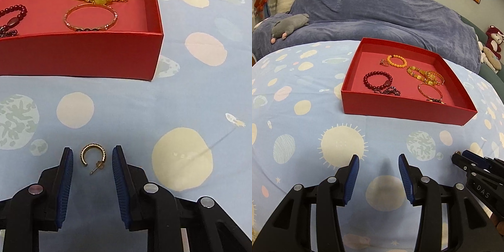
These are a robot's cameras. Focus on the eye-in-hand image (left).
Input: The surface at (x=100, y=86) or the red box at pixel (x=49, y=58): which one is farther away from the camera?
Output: The surface at (x=100, y=86) lies farther out.
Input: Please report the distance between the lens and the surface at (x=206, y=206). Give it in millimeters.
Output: It's roughly 73 millimeters from the lens.
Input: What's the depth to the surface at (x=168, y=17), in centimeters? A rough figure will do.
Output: Estimated at 19 centimeters.
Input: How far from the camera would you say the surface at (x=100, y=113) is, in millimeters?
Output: The surface at (x=100, y=113) sits about 141 millimeters away.
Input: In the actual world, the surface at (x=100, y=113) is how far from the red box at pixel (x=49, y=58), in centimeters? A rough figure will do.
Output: Around 6 centimeters, point to point.
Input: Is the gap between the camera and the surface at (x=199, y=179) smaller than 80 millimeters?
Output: No
